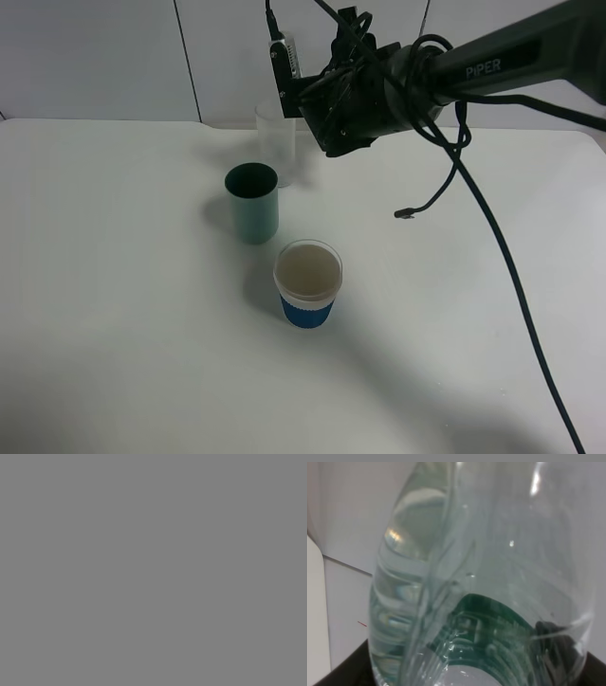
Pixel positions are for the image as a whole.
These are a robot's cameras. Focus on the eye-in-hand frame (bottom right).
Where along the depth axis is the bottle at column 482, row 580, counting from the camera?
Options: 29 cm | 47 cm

29 cm

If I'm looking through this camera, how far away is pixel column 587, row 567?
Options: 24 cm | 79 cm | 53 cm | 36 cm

24 cm

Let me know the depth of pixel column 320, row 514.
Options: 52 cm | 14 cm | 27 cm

27 cm

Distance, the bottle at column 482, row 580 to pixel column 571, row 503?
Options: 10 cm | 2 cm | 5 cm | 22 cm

10 cm

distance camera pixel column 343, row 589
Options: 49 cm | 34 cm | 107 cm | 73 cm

34 cm

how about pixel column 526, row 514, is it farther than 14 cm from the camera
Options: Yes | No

Yes

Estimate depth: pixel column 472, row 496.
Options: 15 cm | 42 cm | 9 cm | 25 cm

25 cm

